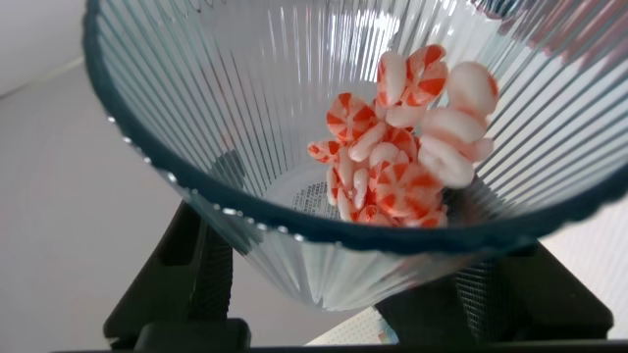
Input: Is the surface at column 620, row 210 nearer the camera than the surface at column 597, row 256, or is it the reverse?
Output: the surface at column 620, row 210
Input: Could you estimate how far the surface at column 130, row 168 is from the camera (cm)? A rough figure will do.
Output: about 40 cm
Input: Am I right that the surface at column 607, row 226 is closer to the camera than the surface at column 142, row 203, or not? Yes or no?
Output: yes
Input: Compute the depth of the surface at column 625, row 252 in camera coordinates. (Unit: cm) A rough figure will do.
Output: about 22 cm
Input: depth of the surface at column 59, row 230
(Unit: cm) A rough figure will do.
Output: about 38 cm
Input: Could you tell me how far apart the surface at column 625, row 252 and the surface at column 620, row 210 really are (cm)? A rough figure will do.
Output: about 3 cm
